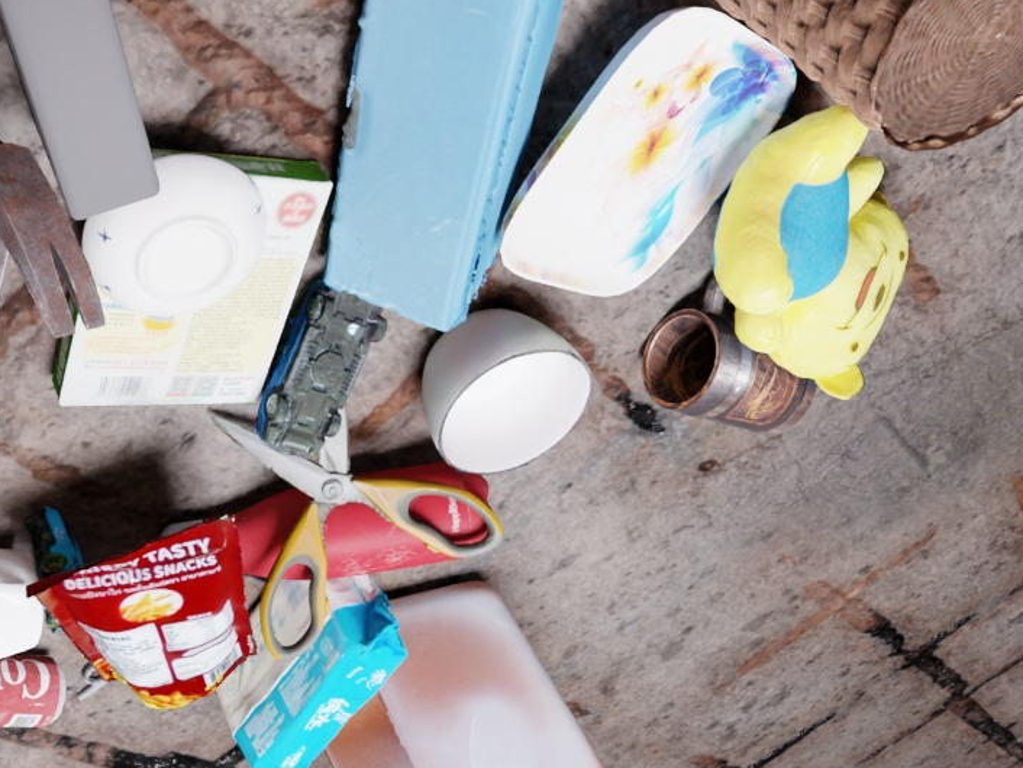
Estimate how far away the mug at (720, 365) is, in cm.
98.8
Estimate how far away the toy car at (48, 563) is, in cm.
91.2
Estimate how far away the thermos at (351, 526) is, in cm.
96.4
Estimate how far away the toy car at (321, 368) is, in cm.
84.8
